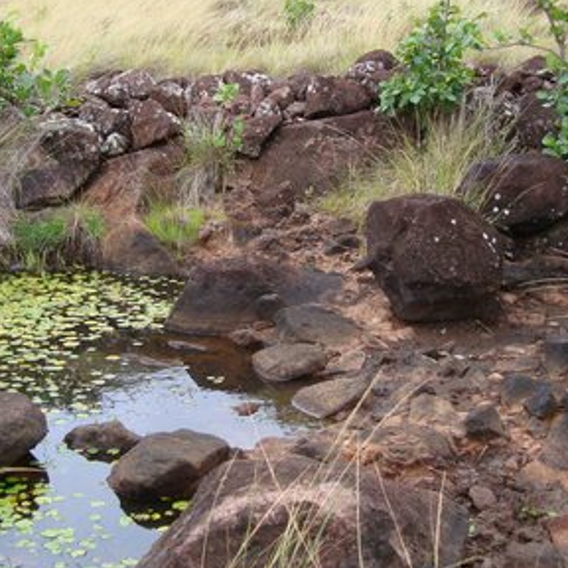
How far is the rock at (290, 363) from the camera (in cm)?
632.8
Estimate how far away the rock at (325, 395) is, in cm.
589.1
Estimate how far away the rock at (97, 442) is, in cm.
535.2
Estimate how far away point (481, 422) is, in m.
5.312
